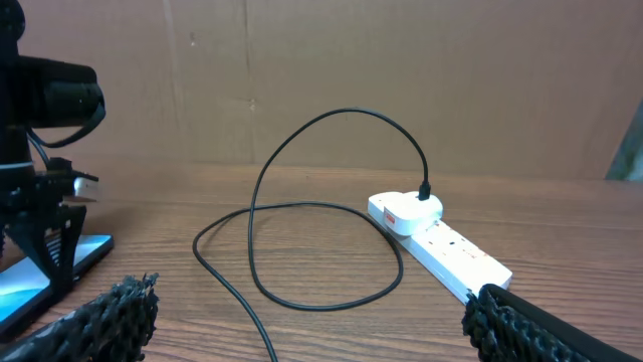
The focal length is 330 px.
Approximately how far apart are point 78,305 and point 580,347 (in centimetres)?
40.0

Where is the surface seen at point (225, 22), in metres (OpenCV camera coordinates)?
(-0.157, -0.266, 0.549)

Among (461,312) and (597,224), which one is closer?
(461,312)

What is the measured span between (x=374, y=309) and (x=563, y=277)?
226 mm

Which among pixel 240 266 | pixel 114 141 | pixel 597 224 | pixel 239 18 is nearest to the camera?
pixel 240 266

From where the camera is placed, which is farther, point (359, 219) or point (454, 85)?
point (454, 85)

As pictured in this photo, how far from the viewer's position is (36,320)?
0.306 meters

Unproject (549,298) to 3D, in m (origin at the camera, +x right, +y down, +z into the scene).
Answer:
(0.241, 0.123, 0.337)

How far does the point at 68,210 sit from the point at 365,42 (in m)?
0.471

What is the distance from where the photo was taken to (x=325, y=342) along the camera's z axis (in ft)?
0.948

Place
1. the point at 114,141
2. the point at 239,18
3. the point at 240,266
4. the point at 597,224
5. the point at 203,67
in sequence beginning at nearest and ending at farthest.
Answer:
the point at 240,266 < the point at 597,224 < the point at 239,18 < the point at 203,67 < the point at 114,141

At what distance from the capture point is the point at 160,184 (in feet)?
1.854

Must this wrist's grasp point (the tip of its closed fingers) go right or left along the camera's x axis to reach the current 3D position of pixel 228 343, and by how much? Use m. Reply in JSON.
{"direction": "left", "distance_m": 0.079}

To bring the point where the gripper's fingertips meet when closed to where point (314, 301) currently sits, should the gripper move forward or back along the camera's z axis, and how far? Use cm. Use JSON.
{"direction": "forward", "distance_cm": 23.7}

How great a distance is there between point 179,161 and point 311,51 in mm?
339

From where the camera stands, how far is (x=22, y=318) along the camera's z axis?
292mm

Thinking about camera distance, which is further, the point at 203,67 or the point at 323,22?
the point at 203,67

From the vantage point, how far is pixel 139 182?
56.8 centimetres

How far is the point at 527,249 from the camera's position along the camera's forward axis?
409mm

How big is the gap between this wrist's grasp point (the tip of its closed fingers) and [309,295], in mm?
259

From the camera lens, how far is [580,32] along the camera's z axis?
0.504 metres

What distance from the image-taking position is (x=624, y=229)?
0.450m

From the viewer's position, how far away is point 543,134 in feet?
1.887

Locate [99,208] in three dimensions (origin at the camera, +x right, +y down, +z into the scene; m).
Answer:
(-0.331, 0.043, 0.490)

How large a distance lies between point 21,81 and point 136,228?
0.217m

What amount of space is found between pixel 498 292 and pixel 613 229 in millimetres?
515

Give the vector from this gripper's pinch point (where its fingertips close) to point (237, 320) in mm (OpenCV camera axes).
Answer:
(-77, 99, 215)
